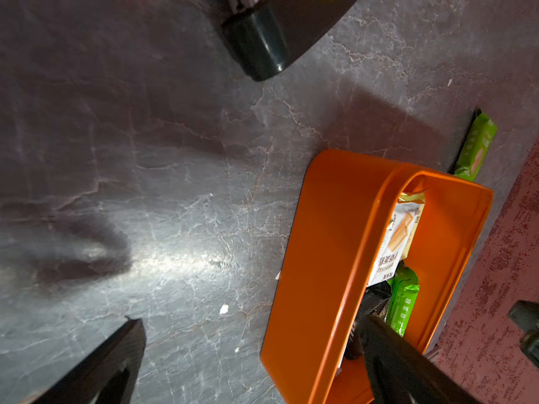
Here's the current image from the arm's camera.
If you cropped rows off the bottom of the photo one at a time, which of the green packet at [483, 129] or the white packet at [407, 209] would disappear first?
the white packet
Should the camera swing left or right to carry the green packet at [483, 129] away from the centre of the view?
left
